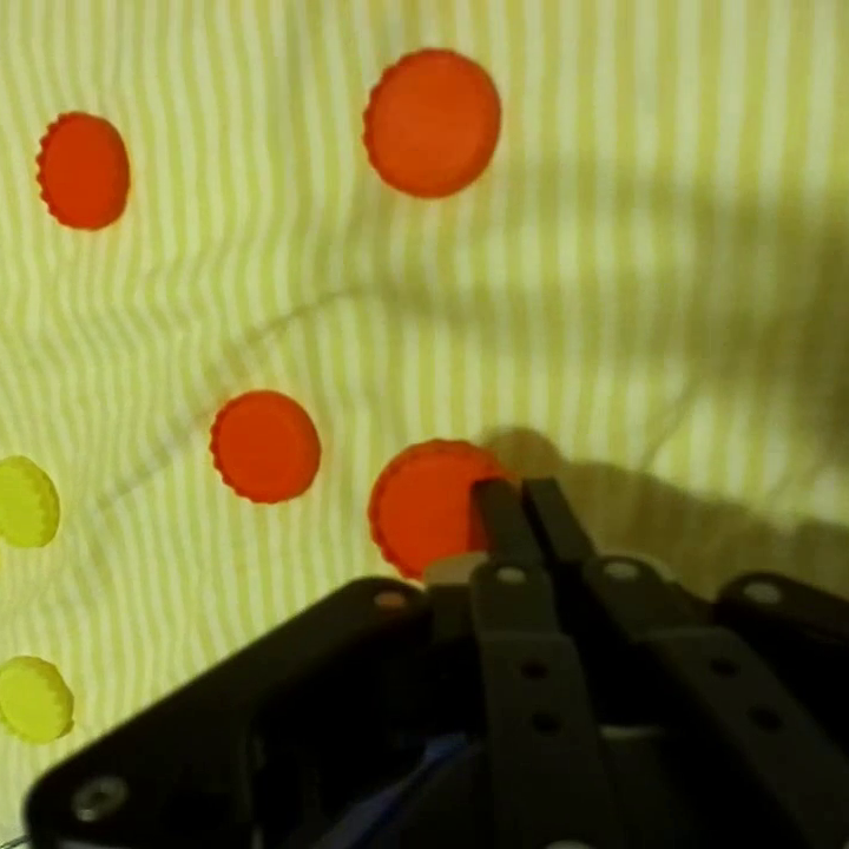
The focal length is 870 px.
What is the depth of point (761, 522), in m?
0.19
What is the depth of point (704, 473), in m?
0.19
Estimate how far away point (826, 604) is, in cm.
11.8
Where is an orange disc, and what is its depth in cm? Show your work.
Position in the image: (433, 113)
Opposite edges: (408, 194), (455, 53)
Span in the image = √((455 - 408)² + (194 - 53)²) = 149 px
Actual span ≈ 3.3 cm
Distance = focal length · actual span / span in the image = 870 · 3.3 / 149 = 19.3 cm
